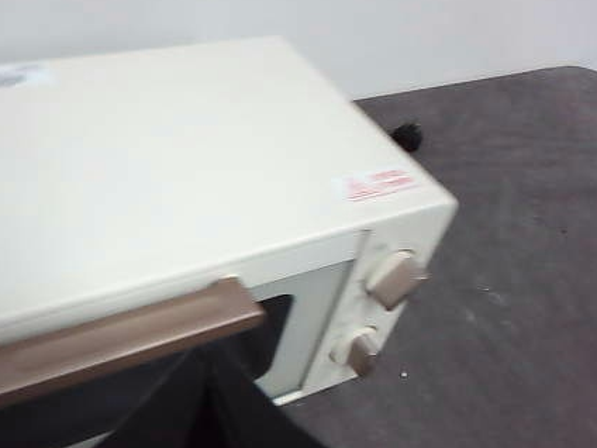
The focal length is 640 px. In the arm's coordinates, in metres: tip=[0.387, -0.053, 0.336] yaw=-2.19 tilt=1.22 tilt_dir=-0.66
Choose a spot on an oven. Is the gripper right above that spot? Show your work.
Oven: at (71, 182)
Where the gripper would land: below the picture
Offset right in the picture ≈ -0.062 m
Offset up in the picture ≈ 0.200 m
Picture right, in the arm's axes = (cos(yaw), sin(yaw)) = (cos(-2.19), sin(-2.19)) = (-0.580, -0.814)
Picture up, in the arm's axes = (-sin(yaw), cos(yaw)) = (0.814, -0.580)
Move = offset right × picture right + offset up × picture up = -0.062 × (-0.580, -0.814) + 0.200 × (0.814, -0.580) = (0.199, -0.066) m
Goal = tip + move = (0.387, -0.053) + (0.199, -0.066) = (0.586, -0.119) m
Length of the move = √(0.199² + (-0.066)²) = 0.210 m
Lined up (within 0.02 m)? 0.210 ≥ 0.02, so no
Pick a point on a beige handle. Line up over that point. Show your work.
Beige handle: at (116, 341)
Where the gripper would land: below the picture
Offset right in the picture ≈ -0.028 m
Offset up in the picture ≈ 0.112 m
Picture right, in the arm's axes = (cos(yaw), sin(yaw)) = (cos(-2.19), sin(-2.19)) = (-0.580, -0.814)
Picture up, in the arm's axes = (-sin(yaw), cos(yaw)) = (0.814, -0.580)
Move = offset right × picture right + offset up × picture up = -0.028 × (-0.580, -0.814) + 0.112 × (0.814, -0.580) = (0.107, -0.042) m
Goal = tip + move = (0.387, -0.053) + (0.107, -0.042) = (0.494, -0.095) m
Length of the move = √(0.107² + (-0.042)²) = 0.115 m
Already lined up (within 0.02 m)? 0.115 ≥ 0.02, so no
